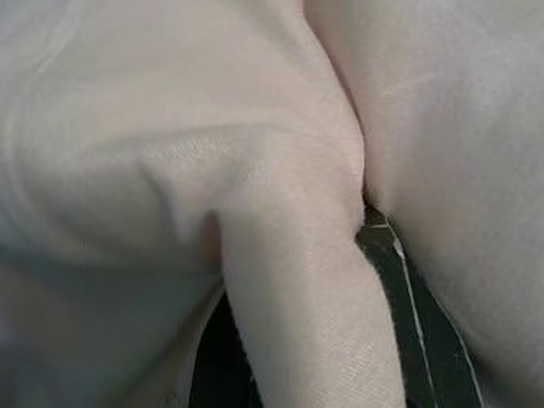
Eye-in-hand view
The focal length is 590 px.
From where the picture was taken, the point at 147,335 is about 0.10 meters away.
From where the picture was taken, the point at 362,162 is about 0.09 meters away.
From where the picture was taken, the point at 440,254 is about 0.08 meters away.
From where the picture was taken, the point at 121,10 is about 0.10 meters away.
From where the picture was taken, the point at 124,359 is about 0.11 meters away.
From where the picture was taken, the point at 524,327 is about 0.07 meters away.
